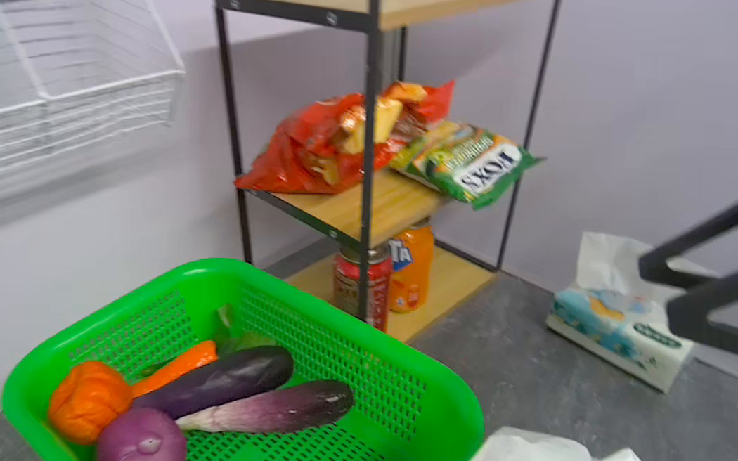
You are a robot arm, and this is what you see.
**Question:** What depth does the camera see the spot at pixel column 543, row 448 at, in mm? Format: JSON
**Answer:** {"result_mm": 273}

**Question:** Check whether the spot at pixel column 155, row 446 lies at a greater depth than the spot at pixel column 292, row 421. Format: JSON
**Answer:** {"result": false}

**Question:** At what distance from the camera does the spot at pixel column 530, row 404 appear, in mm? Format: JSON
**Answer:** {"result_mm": 507}

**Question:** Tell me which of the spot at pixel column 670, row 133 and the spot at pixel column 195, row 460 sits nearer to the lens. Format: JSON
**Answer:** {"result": "spot at pixel column 195, row 460"}

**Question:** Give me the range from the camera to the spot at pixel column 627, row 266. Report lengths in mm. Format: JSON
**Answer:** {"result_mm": 561}

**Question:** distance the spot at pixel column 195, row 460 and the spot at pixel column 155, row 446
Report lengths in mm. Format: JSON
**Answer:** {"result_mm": 61}

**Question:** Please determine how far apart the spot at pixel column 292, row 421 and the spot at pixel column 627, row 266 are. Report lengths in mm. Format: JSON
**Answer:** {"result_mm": 406}

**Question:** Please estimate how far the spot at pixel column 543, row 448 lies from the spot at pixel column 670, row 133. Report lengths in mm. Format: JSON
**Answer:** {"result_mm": 471}

